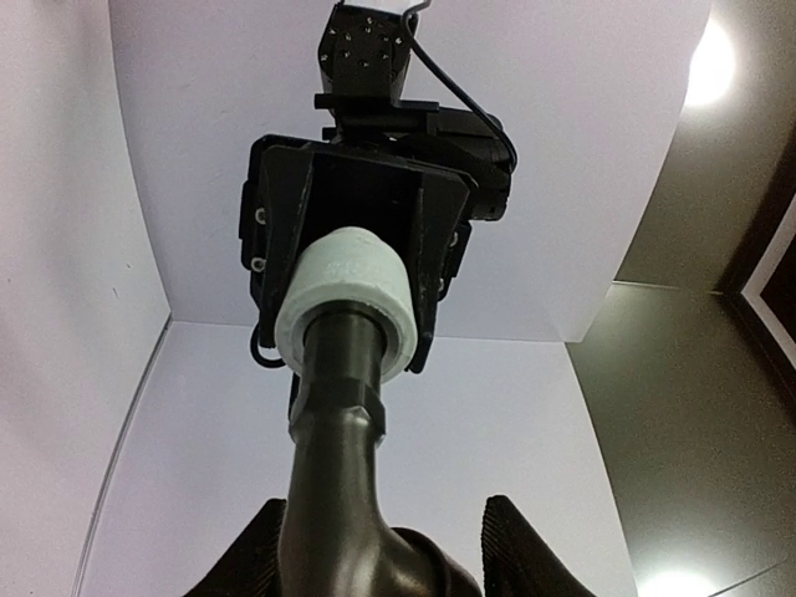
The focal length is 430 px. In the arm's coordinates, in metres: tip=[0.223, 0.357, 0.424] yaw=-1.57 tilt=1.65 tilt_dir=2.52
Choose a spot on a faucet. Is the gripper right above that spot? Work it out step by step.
Faucet: pixel (330, 473)
Where the gripper would land: left of the picture
Offset right in the picture ≈ 0.030 m
Offset up in the picture ≈ -0.008 m
Picture right, in the arm's axes = (cos(yaw), sin(yaw)) = (cos(-1.57), sin(-1.57)) = (0.001, -1.000)
Picture up, in the arm's axes = (-sin(yaw), cos(yaw)) = (1.000, 0.001)
Move = offset right · picture right + offset up · picture up = 0.030 · (0.001, -1.000) + (-0.008) · (1.000, 0.001) = (-0.008, -0.030) m
Target = tip + move = (0.223, 0.357) + (-0.008, -0.030) = (0.215, 0.327) m
Length of the move = √((-0.008)² + (-0.030)²) = 0.031 m
Lined up (within 0.02 m)? 0.031 ≥ 0.02, so no
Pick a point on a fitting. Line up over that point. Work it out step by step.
Fitting: pixel (350, 300)
Where the gripper would land: left of the picture
Offset right in the picture ≈ 0.013 m
Offset up in the picture ≈ -0.051 m
Picture right, in the arm's axes = (cos(yaw), sin(yaw)) = (cos(-1.57), sin(-1.57)) = (0.001, -1.000)
Picture up, in the arm's axes = (-sin(yaw), cos(yaw)) = (1.000, 0.001)
Move = offset right · picture right + offset up · picture up = 0.013 · (0.001, -1.000) + (-0.051) · (1.000, 0.001) = (-0.051, -0.013) m
Target = tip + move = (0.223, 0.357) + (-0.051, -0.013) = (0.172, 0.344) m
Length of the move = √((-0.051)² + (-0.013)²) = 0.053 m
Lined up already (within 0.02 m)? 0.053 ≥ 0.02, so no
